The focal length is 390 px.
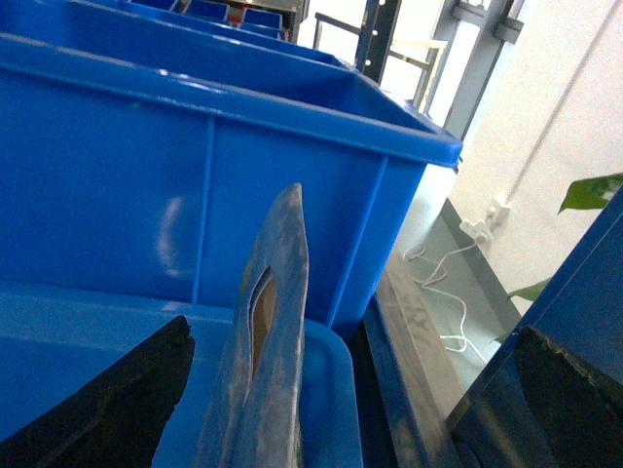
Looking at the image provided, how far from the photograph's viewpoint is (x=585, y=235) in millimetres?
148

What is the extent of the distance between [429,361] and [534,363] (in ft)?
0.669

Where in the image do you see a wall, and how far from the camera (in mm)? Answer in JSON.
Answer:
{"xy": [545, 145], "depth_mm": 1366}

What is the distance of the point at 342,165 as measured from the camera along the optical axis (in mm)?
226

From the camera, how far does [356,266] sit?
26.4 centimetres

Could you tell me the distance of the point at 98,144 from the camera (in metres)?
0.210

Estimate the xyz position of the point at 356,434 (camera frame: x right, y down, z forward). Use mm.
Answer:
(20, 102, 211)

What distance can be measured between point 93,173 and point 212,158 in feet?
0.224

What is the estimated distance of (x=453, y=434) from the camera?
22.0 cm

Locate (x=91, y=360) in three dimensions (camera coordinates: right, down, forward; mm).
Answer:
(-144, 73, 247)

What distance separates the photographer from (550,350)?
0.288 feet

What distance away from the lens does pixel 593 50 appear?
1.229 metres

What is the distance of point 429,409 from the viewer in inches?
9.08

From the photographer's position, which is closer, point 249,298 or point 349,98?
point 249,298

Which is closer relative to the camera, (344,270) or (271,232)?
(271,232)

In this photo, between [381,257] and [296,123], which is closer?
[296,123]

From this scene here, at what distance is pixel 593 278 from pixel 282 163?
156mm

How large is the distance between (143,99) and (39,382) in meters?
0.174
